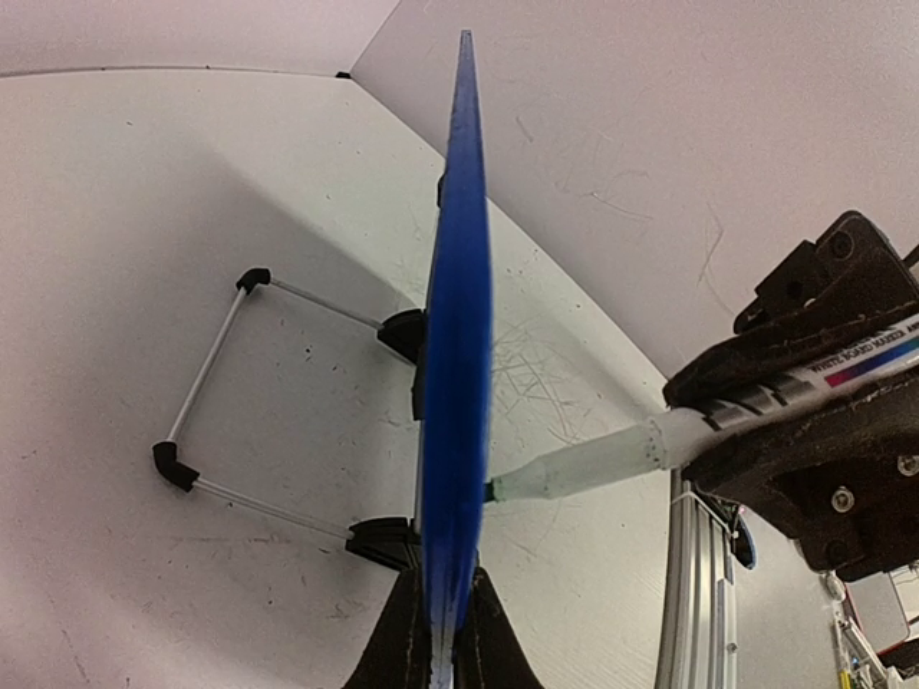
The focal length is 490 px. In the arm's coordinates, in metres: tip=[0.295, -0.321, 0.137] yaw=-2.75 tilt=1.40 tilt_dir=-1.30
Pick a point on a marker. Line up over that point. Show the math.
Marker: pixel (675, 437)
Spot straight below the gripper: (449, 582)
Error right in the image: about 0.008 m
Error up in the image: about 0.006 m
Image right, in the arm's axes = (cos(yaw), sin(yaw)) = (cos(-2.75), sin(-2.75)) = (-0.924, -0.382)
Image up, in the arm's axes = (-sin(yaw), cos(yaw)) = (0.382, -0.924)
Move = error right * image right + error up * image up = 0.008 * (-0.924, -0.382) + 0.006 * (0.382, -0.924) = (-0.005, -0.009) m
New position = tip + move = (0.295, -0.321) + (-0.005, -0.009) = (0.290, -0.330) m
Distance to move = sqrt((-0.005)^2 + (-0.009)^2) = 0.010 m
Already lined up (within 0.02 m)? 0.010 < 0.02, so yes
